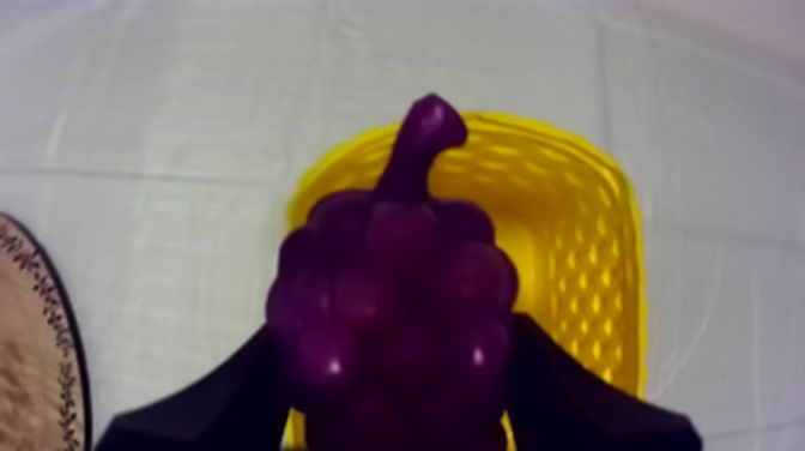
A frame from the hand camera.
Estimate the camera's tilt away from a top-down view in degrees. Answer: About 9°.
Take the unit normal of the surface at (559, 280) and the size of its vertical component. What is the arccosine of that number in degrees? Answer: About 76°.
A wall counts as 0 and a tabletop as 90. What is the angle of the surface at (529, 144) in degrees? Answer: About 12°.
